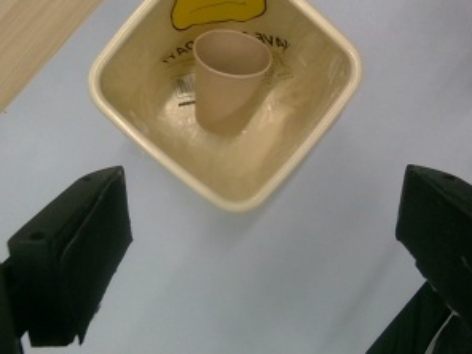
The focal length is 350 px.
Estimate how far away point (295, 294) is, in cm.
40.0
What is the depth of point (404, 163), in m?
0.404
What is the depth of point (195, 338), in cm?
39.4
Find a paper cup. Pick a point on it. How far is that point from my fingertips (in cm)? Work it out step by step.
Where the fingertips would meet: at (261, 182), depth ≈ 11.2 cm
Paper cup: at (228, 80), depth ≈ 29.1 cm
Forward = object depth − fingertip depth = 29.1 − 11.2 = 17.9 cm
Right of the fingertips ≈ -1.0 cm
Down from the fingertips ≈ -7.6 cm
Distance = √(forward² + right² + down²) = √(17.9² + (-1.0)² + (-7.6)²) = 19.5 cm
